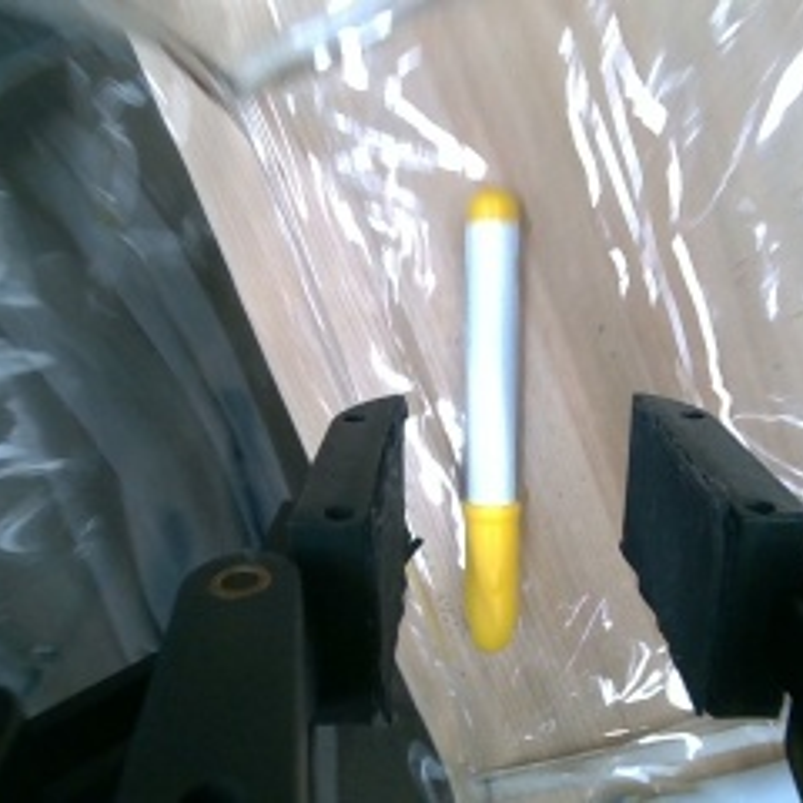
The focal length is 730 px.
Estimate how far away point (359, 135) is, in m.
0.22
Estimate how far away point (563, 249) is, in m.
0.21
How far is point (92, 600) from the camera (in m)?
0.25
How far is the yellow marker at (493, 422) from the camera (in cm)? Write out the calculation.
True size ≈ 13.8 cm
Opposite edges: (493, 192), (493, 650)
Size in pixels = 650 − 192 = 458 px
Depth = focal length × true size ÷ size in pixels = 730 × 13.8 ÷ 458 = 22.0 cm
